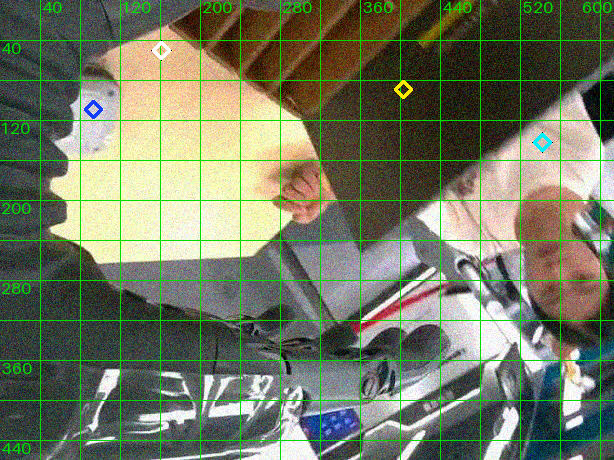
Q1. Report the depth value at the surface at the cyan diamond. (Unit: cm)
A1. 85.4

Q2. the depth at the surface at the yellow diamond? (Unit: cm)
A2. 35.8

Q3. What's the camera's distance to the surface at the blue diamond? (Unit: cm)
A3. 35.9

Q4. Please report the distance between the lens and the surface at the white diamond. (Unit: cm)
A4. 37.0

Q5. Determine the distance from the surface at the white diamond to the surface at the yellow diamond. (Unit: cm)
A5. 21.2

